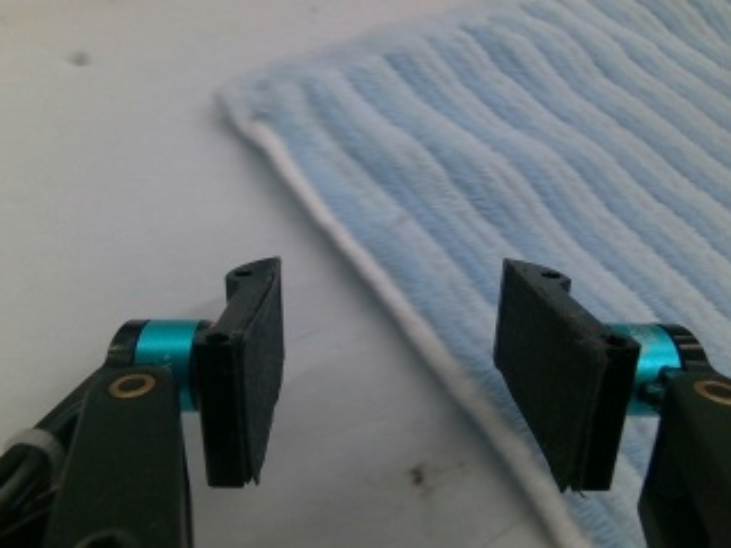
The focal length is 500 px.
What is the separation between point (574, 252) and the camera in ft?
0.487

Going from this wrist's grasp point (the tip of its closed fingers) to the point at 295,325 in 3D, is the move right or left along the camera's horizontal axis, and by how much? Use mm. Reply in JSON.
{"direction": "left", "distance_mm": 21}

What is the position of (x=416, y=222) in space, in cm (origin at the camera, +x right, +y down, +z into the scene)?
(1.5, -1.5, 14.3)

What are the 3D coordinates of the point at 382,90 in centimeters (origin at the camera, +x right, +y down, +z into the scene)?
(0.6, -6.3, 17.0)

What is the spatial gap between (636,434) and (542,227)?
0.068m

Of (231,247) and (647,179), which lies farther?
(647,179)

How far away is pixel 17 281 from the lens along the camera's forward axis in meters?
0.111

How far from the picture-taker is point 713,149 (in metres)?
0.188

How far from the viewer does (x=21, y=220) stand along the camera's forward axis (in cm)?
11.9

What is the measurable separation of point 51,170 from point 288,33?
9.5 centimetres

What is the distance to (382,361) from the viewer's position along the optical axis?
119 millimetres

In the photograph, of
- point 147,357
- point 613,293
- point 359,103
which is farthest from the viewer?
point 359,103

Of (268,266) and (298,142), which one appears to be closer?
(268,266)

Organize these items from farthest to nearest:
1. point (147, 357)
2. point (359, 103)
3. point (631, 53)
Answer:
point (631, 53), point (359, 103), point (147, 357)

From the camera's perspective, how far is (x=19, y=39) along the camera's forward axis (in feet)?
0.494

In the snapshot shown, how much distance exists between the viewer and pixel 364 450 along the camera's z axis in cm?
10.8

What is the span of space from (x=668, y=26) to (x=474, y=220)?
0.540 ft

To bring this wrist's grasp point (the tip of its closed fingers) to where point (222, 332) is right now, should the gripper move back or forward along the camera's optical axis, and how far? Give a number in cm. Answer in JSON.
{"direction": "back", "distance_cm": 4.3}

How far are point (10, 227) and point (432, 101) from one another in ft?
0.433

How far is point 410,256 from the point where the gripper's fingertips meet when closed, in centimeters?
2.7

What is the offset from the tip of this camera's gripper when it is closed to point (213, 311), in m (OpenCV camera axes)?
(-0.041, 0.002, 0.003)

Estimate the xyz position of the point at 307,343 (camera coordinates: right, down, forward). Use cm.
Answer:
(-1.4, 1.7, 11.8)

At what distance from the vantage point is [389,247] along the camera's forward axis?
0.137 meters

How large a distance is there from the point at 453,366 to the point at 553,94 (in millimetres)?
120

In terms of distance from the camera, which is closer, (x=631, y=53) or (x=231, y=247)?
(x=231, y=247)

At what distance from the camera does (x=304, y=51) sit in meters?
0.173

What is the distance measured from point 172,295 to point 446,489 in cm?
7.6
